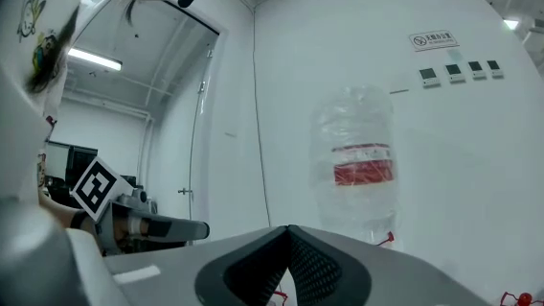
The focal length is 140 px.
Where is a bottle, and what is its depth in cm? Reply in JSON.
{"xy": [351, 149], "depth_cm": 35.2}
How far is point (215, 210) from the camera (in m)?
0.790
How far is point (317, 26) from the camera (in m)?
0.785
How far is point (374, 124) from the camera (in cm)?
33.7
